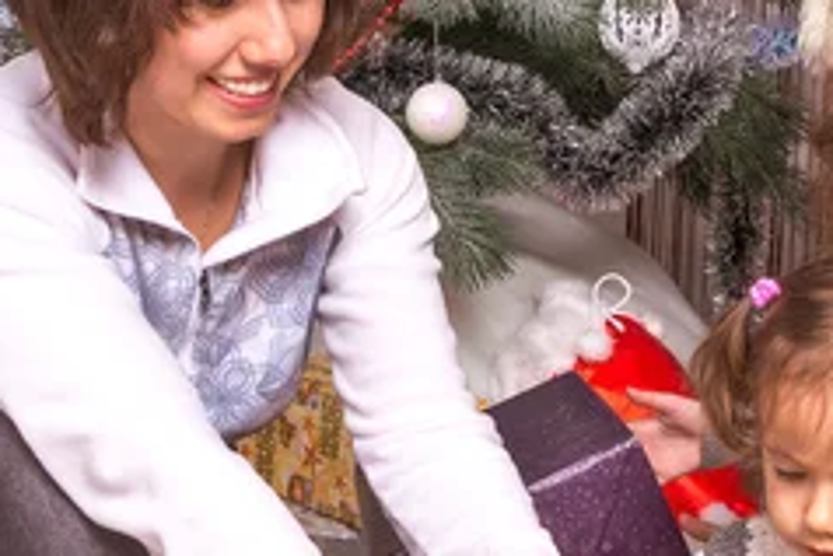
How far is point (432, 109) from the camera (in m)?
1.921
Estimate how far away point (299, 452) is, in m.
2.111
